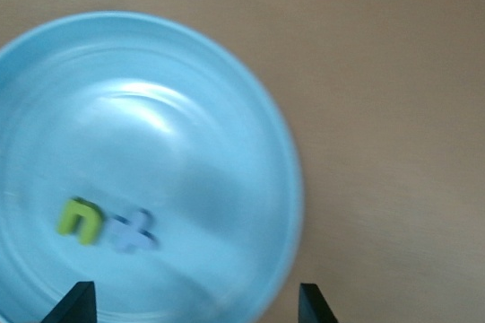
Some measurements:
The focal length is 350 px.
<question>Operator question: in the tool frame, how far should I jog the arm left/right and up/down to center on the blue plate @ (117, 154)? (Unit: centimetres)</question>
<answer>left: 5.0 cm / up: 6.8 cm</answer>
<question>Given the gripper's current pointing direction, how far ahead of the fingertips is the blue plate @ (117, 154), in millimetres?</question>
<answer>around 48 mm</answer>
